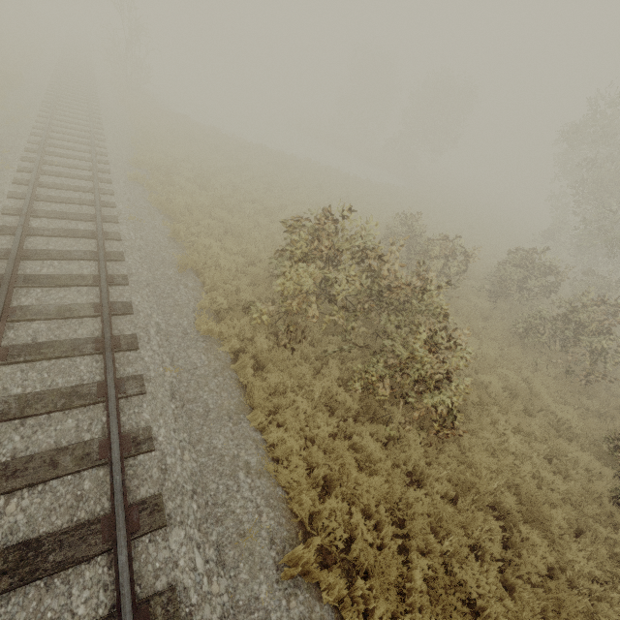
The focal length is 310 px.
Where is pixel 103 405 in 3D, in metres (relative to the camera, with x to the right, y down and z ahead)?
(-3.23, 1.49, 4.85)

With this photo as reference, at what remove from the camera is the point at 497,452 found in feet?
22.4

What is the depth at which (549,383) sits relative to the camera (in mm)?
9852

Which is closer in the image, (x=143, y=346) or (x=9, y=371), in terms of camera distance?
(x=9, y=371)

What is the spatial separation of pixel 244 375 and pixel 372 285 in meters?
3.99

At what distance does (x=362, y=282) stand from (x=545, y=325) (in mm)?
8488

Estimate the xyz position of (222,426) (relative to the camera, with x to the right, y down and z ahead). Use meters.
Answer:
(-1.51, 2.01, 5.34)

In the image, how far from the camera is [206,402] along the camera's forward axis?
5605 mm

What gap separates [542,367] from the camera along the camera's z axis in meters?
10.9

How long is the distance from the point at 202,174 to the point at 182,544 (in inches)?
611

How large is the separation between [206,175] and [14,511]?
1524 cm

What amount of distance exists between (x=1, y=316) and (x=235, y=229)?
7.93 m

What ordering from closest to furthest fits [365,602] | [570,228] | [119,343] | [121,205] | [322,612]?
[322,612] → [365,602] → [119,343] → [121,205] → [570,228]

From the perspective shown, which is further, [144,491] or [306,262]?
[306,262]

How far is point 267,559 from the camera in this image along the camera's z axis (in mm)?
4098

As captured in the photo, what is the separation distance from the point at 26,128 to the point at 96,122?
12.9 feet

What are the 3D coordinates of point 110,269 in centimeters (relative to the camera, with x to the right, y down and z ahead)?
(-474, -96, 739)

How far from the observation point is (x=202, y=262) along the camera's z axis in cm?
923

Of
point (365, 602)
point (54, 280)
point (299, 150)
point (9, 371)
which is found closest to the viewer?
point (365, 602)

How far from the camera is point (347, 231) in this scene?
749cm

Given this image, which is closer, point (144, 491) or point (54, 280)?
point (144, 491)

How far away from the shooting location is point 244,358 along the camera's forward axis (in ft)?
21.9

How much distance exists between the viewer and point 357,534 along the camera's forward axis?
5047 millimetres
